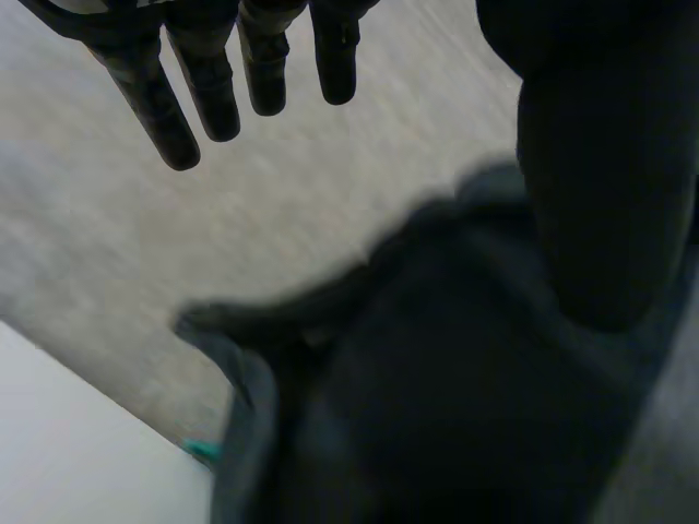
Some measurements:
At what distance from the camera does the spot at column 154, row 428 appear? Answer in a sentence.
It's 48.2 centimetres away.
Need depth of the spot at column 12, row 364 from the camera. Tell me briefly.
About 39.1 centimetres.
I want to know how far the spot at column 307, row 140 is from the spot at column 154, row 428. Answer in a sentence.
I'd say 36.9 centimetres.
